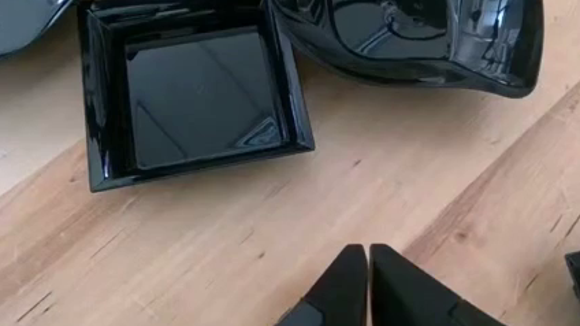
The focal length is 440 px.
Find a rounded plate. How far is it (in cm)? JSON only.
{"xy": [408, 2], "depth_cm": 15.7}
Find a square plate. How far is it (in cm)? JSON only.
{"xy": [196, 82], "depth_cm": 14.5}
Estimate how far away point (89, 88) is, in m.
0.131
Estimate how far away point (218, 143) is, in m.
0.139
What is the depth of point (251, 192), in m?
0.138
